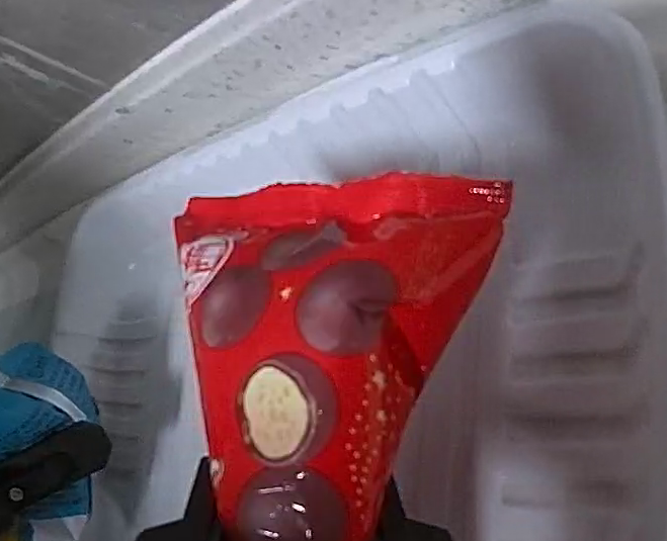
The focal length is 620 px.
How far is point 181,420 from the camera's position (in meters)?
0.243

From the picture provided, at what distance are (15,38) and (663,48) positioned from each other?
230 millimetres

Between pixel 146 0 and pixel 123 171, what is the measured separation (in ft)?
0.371

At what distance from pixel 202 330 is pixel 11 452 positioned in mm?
122

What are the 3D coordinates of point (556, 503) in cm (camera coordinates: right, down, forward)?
(5.5, 5.5, 13.6)

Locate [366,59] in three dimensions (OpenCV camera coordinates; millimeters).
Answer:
(12, -70, 197)

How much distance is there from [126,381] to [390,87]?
0.187 meters

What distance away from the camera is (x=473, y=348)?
165 millimetres

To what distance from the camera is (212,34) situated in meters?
0.205

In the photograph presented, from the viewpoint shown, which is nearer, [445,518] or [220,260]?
[220,260]

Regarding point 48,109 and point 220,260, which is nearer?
point 220,260

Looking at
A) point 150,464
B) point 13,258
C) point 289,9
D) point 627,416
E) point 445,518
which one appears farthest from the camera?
point 13,258

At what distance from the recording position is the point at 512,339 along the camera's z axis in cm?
15.8

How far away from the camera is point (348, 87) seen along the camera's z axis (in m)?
0.186

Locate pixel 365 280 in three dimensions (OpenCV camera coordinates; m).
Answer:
(0.006, 0.002, 0.106)

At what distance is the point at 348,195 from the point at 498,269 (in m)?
0.062

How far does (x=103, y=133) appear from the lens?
0.855 feet

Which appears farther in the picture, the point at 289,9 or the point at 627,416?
the point at 289,9

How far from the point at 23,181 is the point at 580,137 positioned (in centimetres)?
29.5

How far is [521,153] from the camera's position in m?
0.167

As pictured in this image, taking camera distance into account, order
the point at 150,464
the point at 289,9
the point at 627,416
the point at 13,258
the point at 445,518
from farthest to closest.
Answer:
the point at 13,258
the point at 150,464
the point at 289,9
the point at 445,518
the point at 627,416

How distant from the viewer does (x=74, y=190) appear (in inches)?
12.51

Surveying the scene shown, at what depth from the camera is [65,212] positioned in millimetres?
346
